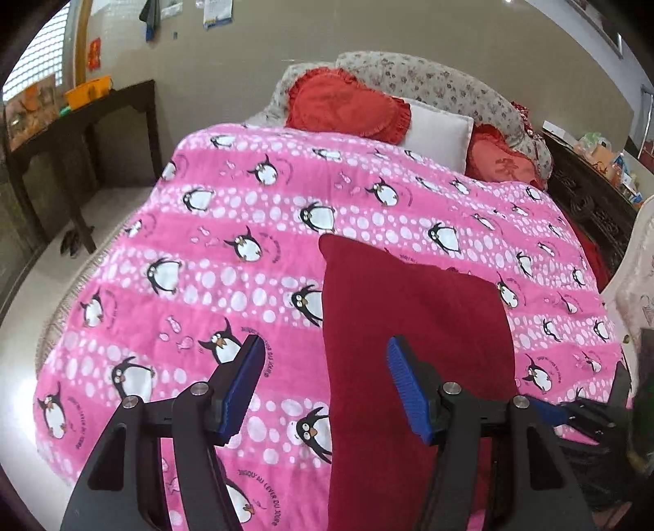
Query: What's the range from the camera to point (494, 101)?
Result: About 70.4 centimeters.
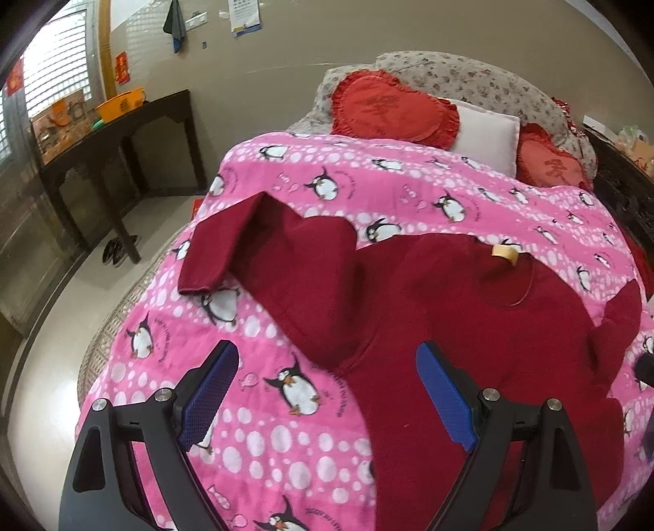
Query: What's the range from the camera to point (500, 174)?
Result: About 43.6 centimeters.
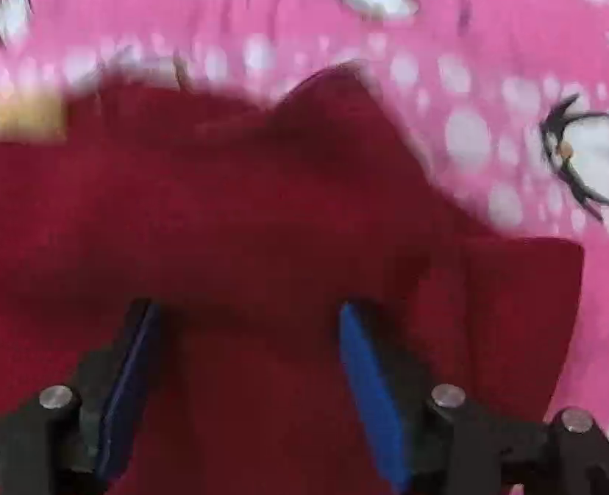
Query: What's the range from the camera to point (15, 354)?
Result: About 10.7 centimeters.
